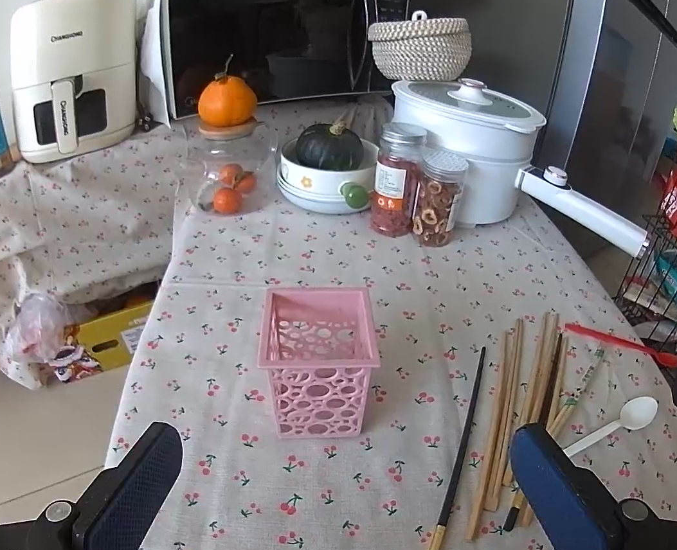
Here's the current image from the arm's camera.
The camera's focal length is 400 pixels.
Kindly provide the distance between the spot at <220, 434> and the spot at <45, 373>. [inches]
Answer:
As the crow flies, the spot at <220, 434> to the spot at <45, 373> is 25.1 in.
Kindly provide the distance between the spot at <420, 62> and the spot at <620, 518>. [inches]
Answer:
As the crow flies, the spot at <420, 62> to the spot at <620, 518> is 25.0 in.
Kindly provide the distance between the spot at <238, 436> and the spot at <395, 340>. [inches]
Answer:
As the crow flies, the spot at <238, 436> to the spot at <395, 340> is 7.3 in.
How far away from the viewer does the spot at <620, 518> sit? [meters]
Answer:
Looking through the camera, the spot at <620, 518> is about 0.055 m away.
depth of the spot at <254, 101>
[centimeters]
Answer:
The distance from the camera to the spot at <254, 101> is 51.8 cm.
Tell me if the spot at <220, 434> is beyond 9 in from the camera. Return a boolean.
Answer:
True
